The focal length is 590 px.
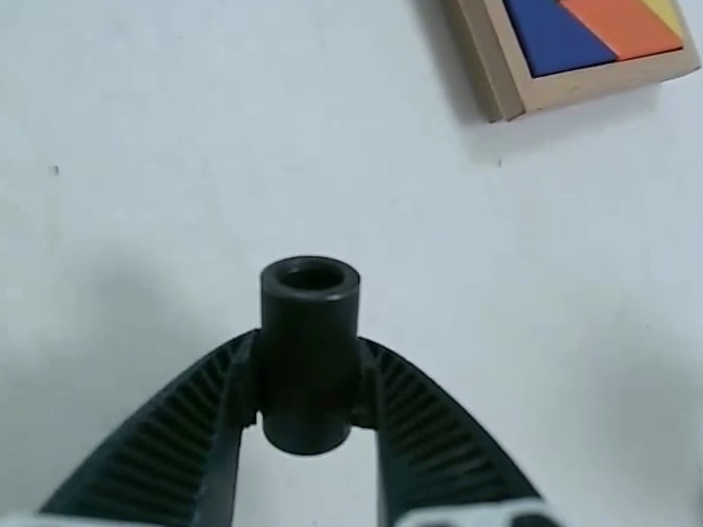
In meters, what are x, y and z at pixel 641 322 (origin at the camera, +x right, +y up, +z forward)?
(0.112, -0.023, 0.232)

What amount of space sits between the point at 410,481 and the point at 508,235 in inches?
5.22

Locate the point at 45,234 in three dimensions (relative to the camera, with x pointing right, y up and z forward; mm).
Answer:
(-68, 6, 132)

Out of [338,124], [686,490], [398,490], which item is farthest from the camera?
[686,490]

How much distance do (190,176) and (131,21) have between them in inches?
1.67

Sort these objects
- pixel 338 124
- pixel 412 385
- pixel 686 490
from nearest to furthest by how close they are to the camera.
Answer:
1. pixel 412 385
2. pixel 338 124
3. pixel 686 490

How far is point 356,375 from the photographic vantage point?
119 mm

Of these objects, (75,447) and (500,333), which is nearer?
(75,447)

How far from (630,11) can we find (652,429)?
0.16m

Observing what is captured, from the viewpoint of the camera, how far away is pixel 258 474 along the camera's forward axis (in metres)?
0.15

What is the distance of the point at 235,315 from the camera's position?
0.494 ft

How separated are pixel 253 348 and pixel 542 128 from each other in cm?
15.4

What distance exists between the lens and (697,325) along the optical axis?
0.25 meters

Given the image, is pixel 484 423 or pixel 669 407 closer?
pixel 484 423

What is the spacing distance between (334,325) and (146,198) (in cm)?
6.4

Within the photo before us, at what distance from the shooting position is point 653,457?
0.725 feet

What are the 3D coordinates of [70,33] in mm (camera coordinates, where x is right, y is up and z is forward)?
(-68, 56, 143)

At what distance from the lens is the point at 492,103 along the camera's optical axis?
20.5 centimetres

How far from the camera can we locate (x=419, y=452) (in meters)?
0.09

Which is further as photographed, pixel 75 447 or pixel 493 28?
pixel 493 28

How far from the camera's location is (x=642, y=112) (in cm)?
26.1

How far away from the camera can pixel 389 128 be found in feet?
0.62

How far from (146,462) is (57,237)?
6.6cm
